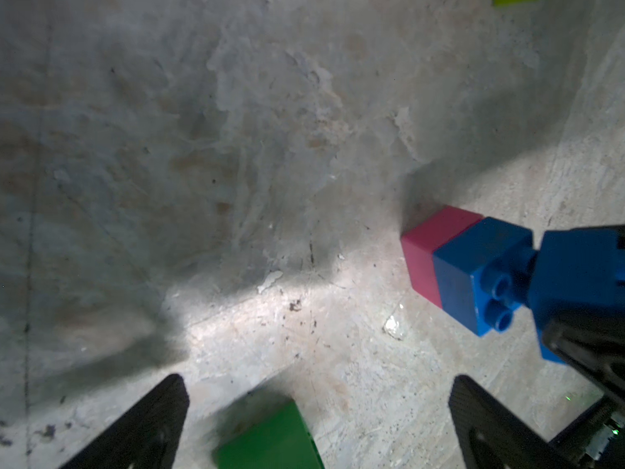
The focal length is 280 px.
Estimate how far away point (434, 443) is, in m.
0.19
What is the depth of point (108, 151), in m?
0.08
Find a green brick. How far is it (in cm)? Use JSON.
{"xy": [268, 438], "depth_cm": 12.2}
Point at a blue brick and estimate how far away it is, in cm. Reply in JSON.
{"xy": [473, 267], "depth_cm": 10.7}
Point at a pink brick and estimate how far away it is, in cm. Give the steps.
Location: (429, 246)
Endpoints: (413, 287), (453, 207)
Size in pixels = sqrt((453 - 413)^2 + (287 - 207)^2) = 89 px
Actual size: about 4.2 cm
Distance from the camera = focal length * actual size / size in pixels = 280 * 4.2 / 89 = 13.2 cm
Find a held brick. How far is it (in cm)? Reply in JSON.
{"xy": [580, 273], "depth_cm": 9.7}
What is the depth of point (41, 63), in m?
0.07
